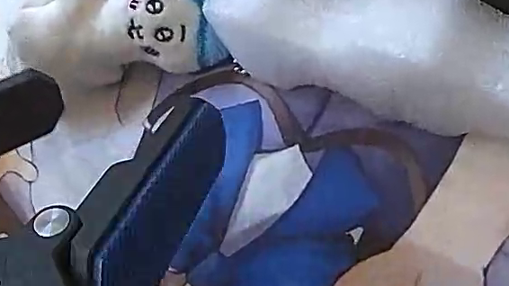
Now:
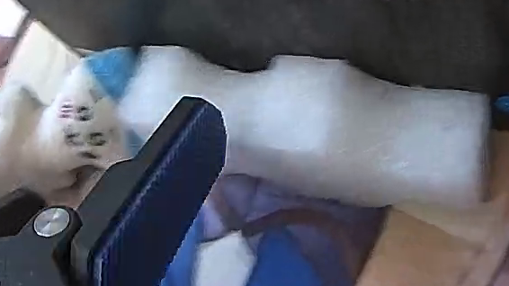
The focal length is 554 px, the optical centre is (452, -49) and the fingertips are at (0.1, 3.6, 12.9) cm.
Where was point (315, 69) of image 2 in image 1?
out of view
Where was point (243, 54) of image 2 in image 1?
out of view
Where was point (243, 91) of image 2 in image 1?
[344, 1]
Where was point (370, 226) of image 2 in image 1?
[441, 154]
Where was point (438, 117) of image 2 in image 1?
out of view
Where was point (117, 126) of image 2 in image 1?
[190, 23]
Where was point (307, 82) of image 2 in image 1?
out of view
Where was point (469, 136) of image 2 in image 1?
out of view
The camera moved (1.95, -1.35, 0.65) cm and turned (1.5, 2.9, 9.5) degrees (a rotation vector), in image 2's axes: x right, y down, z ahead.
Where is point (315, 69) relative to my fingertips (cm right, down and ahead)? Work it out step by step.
Same point in image 1: out of view, so can't triangulate
Depth ≈ 11.3 cm
Right of the camera = (x − centre x) × depth / focal length = (315 − 452) × 11.3 / 554 = -2.8 cm
Down from the camera = (y − centre y) × depth / focal length = (69 − (-49)) × 11.3 / 554 = 2.4 cm
Offset = (right, down, depth) − fingertips = (-2.8, 2.4, 11.3) − (0.1, 3.6, 12.9) = (-2.9, -1.2, -1.6) cm
Would the fingertips close on that exact spot? maybe
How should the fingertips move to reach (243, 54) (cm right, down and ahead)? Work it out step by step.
Same point in image 1: out of view, so can't triangulate
Depth ≈ 12.3 cm
Right of the camera ≈ -4.9 cm
Down from the camera ≈ 2.4 cm
Offset = (right, down, depth) − fingertips = (-4.9, 2.4, 12.3) − (0.1, 3.6, 12.9) = (-5.0, -1.2, -0.6) cm
Would the fingertips close on that exact spot? no
